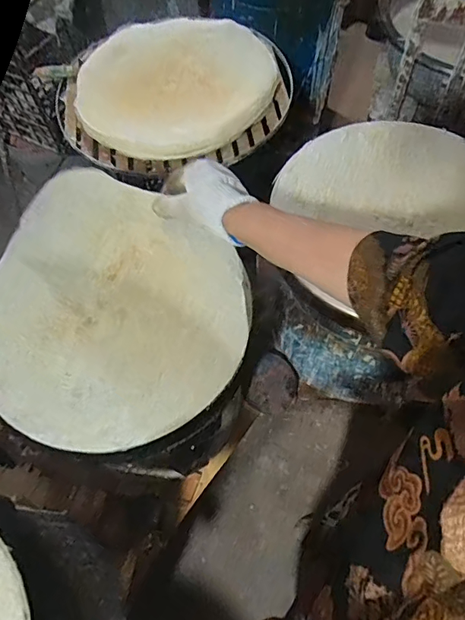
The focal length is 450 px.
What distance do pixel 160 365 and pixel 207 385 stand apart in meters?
0.06

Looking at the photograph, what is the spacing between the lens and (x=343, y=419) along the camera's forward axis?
126.5cm

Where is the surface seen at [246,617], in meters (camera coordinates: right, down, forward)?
(0.032, 0.698, 1.021)

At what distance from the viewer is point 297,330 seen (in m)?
0.80

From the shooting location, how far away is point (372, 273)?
40.5cm

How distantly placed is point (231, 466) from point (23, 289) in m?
0.81

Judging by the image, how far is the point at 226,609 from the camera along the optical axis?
1012 mm

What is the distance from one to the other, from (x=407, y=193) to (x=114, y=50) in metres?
0.52

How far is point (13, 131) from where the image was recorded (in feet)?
3.52

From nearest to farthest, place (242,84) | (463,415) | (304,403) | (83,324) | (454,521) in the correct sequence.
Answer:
(454,521)
(463,415)
(83,324)
(242,84)
(304,403)

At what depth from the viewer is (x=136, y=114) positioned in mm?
731

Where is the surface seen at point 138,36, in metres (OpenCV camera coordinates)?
(-0.155, -0.450, 0.741)

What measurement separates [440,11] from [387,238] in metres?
0.52

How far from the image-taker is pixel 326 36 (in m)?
0.95

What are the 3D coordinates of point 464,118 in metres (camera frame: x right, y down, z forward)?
(0.509, -0.419, 0.985)

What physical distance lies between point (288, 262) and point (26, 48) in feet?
2.46

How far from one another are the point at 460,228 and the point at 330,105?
1.02 m

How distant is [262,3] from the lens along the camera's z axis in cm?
85.6

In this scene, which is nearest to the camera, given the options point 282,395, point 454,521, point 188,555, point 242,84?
point 454,521

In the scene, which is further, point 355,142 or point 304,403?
point 304,403

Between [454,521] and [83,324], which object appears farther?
[83,324]

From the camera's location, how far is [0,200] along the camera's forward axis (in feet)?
4.43

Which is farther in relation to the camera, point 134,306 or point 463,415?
point 134,306
